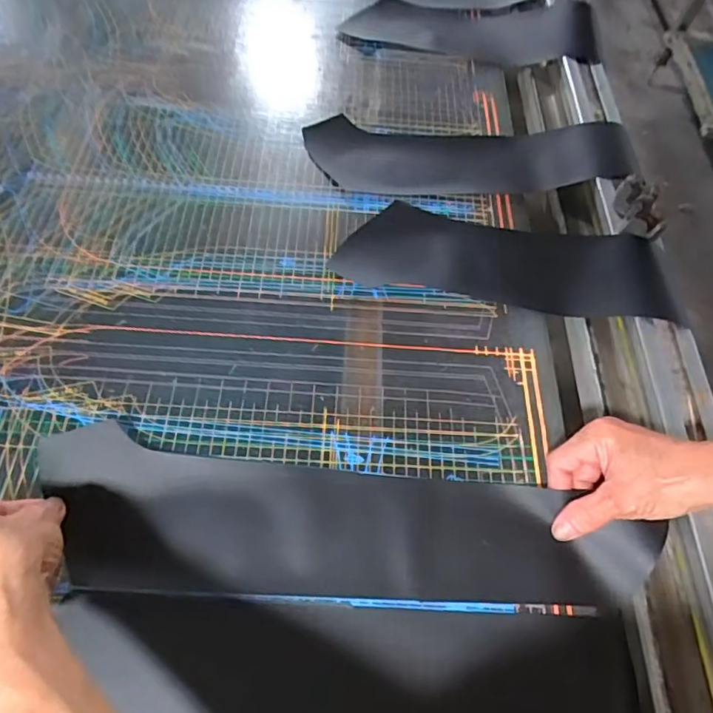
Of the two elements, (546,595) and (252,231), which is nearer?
(546,595)

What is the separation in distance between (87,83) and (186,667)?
2.151 feet

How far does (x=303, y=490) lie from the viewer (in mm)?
407

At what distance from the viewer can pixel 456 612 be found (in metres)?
0.376

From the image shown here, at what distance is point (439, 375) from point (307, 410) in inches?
4.89

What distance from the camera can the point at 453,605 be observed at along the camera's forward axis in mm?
378

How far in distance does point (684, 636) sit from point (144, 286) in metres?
0.533

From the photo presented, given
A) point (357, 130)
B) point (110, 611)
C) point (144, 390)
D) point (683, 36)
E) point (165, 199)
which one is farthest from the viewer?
point (683, 36)

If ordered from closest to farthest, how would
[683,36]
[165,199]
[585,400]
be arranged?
[585,400]
[165,199]
[683,36]

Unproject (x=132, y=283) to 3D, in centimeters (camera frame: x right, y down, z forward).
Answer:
(-21.5, -7.0, 49.7)

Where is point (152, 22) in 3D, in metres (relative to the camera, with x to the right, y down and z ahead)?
(-0.281, -0.461, 0.714)

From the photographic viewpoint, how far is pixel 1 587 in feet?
0.860

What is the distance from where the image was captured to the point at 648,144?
168.0 cm

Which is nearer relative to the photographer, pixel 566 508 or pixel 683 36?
pixel 566 508

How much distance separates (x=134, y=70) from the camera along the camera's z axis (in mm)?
661

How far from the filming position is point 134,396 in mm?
440

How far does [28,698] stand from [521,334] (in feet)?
1.440

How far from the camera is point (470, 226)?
551mm

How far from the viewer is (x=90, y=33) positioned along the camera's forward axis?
0.690 metres

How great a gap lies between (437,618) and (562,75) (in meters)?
0.666

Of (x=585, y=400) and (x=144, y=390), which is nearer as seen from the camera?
(x=144, y=390)

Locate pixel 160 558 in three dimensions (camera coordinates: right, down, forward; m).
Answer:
(-0.143, 0.147, 0.377)

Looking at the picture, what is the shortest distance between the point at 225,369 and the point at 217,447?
0.072 meters
